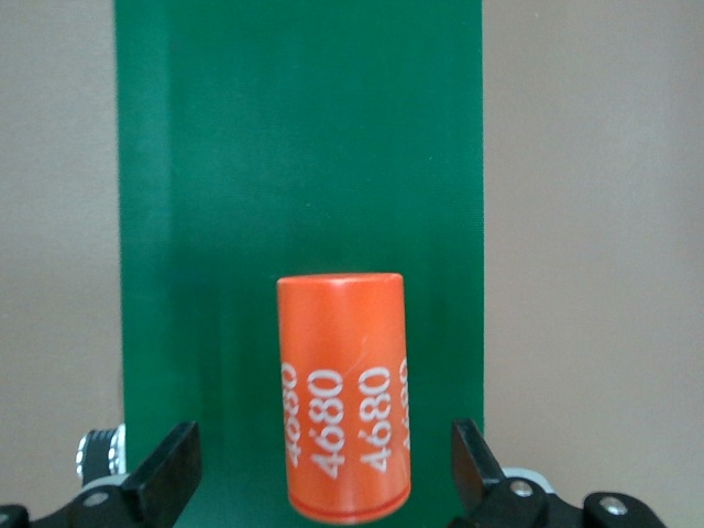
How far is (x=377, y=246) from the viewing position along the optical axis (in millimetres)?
181

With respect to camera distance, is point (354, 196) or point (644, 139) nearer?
point (354, 196)

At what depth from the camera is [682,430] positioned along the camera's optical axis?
307 millimetres

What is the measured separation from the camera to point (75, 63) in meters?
0.217

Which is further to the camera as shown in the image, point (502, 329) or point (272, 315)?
point (502, 329)

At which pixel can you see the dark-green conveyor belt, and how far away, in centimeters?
[297, 165], 17.3 centimeters

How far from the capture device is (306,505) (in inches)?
4.84

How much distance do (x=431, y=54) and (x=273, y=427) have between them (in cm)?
17.2

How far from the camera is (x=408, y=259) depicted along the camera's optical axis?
183mm

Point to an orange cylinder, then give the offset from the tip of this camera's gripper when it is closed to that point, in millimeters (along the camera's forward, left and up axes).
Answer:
(343, 396), offset (-46, -7, 27)

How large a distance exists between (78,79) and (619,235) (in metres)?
0.342

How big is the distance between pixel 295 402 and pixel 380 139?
0.113m

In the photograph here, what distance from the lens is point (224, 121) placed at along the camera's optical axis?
0.547 feet

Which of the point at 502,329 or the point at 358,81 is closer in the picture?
the point at 358,81

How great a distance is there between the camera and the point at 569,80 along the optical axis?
281 millimetres

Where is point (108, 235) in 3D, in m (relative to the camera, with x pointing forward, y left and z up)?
(0.221, 0.129, 0.017)

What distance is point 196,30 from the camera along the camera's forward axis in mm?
163

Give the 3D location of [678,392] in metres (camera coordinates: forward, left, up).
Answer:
(0.305, -0.233, -0.089)

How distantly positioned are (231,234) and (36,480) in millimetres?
173
